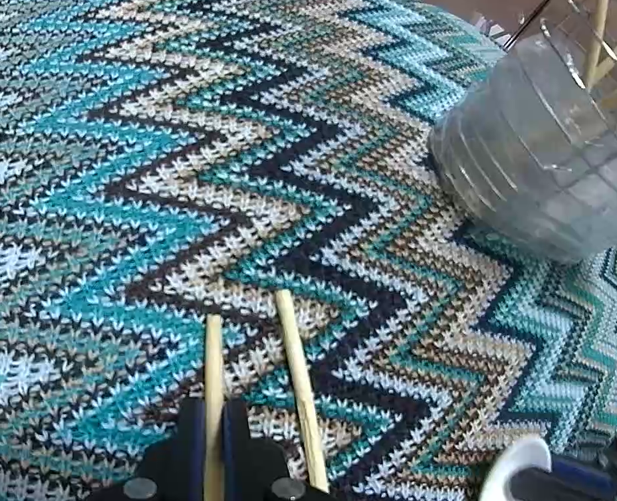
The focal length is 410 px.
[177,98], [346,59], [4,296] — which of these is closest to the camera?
[4,296]

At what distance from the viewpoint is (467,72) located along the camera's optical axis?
0.275 m

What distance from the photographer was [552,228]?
186 millimetres

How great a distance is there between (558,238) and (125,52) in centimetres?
23.5

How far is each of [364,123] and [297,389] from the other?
0.131 metres

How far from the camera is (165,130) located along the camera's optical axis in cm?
15.0

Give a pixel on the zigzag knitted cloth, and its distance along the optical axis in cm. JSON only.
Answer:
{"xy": [122, 154], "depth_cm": 13.8}

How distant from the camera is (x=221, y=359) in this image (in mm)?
121

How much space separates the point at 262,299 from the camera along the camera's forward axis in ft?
0.448

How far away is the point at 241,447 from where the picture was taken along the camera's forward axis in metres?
0.090

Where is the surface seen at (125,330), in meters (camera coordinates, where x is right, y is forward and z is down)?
(-0.055, 0.114, 0.024)

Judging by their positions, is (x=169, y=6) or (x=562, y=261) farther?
(x=562, y=261)

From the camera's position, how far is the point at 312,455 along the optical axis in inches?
4.66

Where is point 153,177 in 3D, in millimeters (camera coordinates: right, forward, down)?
(-55, 139, -27)

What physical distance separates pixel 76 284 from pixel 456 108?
0.623 ft

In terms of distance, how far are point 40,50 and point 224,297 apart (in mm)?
146

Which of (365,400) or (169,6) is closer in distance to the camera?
(365,400)

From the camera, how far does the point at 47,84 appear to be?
5.47 inches
